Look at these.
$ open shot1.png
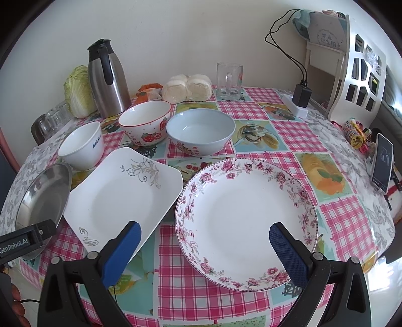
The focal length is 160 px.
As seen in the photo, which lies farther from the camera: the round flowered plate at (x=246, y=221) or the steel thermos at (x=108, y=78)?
The steel thermos
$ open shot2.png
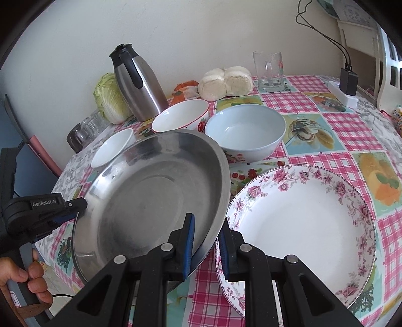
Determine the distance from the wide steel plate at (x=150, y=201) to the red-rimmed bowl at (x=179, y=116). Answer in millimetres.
About 200 millimetres
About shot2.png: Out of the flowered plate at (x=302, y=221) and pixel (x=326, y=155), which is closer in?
The flowered plate at (x=302, y=221)
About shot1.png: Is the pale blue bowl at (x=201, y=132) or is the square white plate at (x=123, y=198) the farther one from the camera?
The pale blue bowl
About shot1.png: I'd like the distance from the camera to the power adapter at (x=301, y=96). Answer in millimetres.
About 340 millimetres
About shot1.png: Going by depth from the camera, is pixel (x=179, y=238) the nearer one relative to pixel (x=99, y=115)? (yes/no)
Yes
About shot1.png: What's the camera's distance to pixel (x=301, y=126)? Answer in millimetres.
About 343 millimetres
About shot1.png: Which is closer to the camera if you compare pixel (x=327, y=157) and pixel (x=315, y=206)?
Pixel (x=315, y=206)
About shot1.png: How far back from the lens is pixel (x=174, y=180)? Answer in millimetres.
About 202 millimetres
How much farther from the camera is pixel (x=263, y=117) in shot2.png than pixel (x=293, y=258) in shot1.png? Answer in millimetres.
148 millimetres
